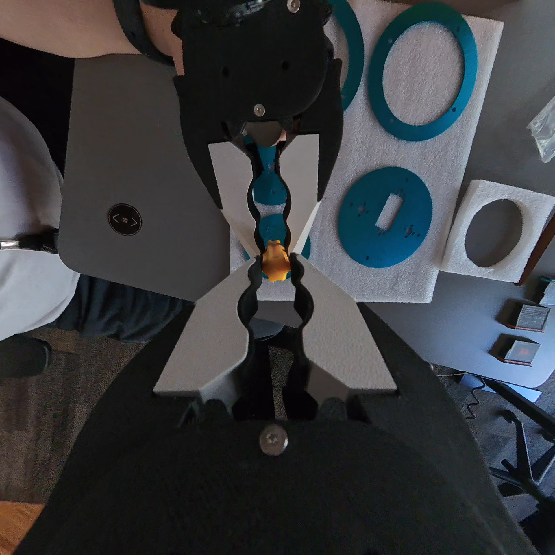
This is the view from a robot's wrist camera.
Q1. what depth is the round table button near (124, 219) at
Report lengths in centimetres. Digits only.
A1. 26.0

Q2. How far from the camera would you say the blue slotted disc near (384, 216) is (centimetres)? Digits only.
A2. 28.7

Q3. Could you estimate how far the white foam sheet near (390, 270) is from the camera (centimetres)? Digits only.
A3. 30.9

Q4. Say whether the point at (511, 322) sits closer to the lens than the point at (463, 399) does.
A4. yes

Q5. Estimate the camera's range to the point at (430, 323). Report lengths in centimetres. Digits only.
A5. 34.4

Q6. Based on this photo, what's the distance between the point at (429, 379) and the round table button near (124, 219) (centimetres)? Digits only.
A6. 30.3

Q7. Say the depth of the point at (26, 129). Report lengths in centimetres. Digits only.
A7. 28.8

